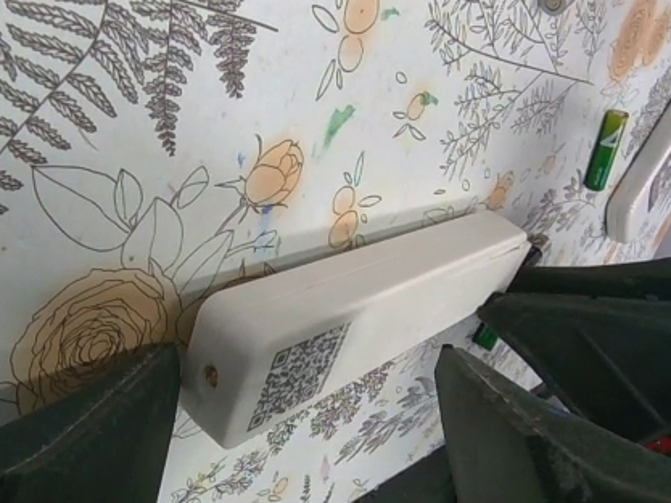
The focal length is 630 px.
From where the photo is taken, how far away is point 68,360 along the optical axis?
127mm

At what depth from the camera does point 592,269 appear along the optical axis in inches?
10.21

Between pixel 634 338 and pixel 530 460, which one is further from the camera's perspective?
pixel 634 338

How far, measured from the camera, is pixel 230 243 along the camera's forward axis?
0.15 meters

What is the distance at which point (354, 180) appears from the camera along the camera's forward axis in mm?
181

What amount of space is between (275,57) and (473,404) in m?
0.08

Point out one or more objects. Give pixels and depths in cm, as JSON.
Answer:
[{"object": "remote control", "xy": [356, 343], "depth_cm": 17.0}, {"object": "table cover", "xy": [50, 85], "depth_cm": 10.2}]

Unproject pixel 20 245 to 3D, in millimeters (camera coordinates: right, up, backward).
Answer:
(-55, 1, -108)

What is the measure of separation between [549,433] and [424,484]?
301 millimetres

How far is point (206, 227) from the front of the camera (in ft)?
0.47

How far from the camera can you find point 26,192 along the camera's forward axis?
10.6 centimetres

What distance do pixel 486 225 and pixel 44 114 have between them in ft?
0.55

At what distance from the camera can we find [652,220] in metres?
0.56

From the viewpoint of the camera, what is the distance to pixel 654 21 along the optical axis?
0.33m

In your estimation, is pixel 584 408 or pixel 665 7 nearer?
pixel 584 408

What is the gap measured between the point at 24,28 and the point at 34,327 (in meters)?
0.05

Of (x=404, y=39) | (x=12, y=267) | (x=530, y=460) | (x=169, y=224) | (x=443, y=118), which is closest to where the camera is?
(x=530, y=460)

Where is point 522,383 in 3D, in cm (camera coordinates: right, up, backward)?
(13.2, -9.4, -44.7)
